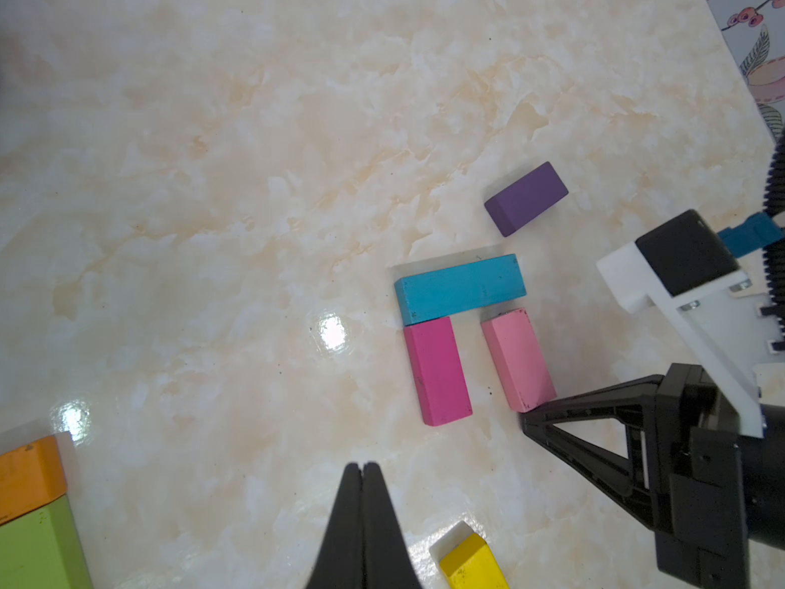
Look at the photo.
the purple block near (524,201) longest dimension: 2.5 inches.
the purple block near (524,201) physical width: 1.1 inches.
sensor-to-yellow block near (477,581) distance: 7.7 inches.
